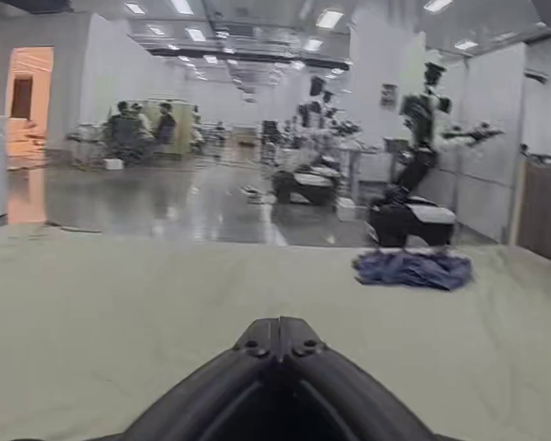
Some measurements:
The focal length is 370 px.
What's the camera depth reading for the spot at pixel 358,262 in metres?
1.06
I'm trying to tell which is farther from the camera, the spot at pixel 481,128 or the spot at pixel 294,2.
spot at pixel 294,2
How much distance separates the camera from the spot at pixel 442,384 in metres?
0.53
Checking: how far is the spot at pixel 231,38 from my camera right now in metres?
8.10
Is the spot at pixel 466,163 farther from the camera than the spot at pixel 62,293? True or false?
true
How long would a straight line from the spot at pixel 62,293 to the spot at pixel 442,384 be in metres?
0.76
